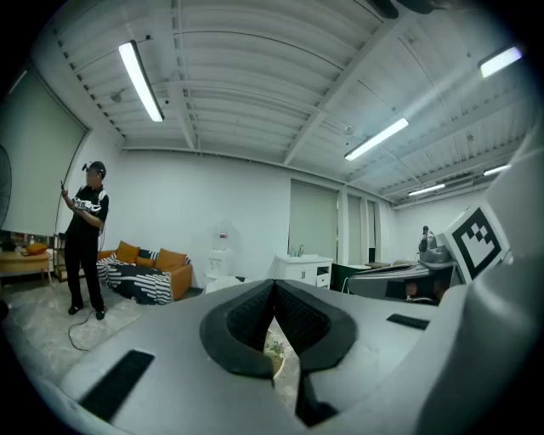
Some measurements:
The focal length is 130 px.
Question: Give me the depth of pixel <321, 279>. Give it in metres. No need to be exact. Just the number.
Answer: 2.07

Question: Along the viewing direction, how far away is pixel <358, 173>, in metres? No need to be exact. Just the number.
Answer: 2.73

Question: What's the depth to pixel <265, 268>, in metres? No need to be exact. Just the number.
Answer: 2.27

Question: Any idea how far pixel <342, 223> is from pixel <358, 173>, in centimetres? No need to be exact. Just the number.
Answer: 131

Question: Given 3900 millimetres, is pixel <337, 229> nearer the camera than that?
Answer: Yep

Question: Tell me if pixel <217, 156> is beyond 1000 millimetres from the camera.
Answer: Yep

